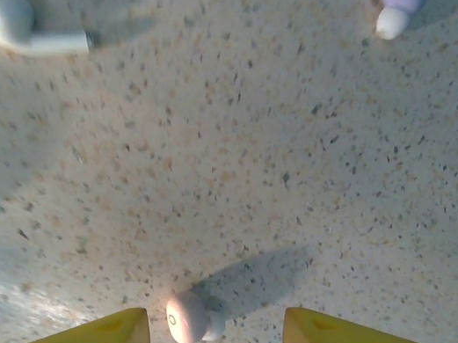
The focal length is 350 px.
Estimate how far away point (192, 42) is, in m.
0.127
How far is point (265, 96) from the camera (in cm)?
13.9
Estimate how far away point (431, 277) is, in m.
0.183
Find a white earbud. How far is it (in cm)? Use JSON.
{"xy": [193, 324], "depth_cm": 13.1}
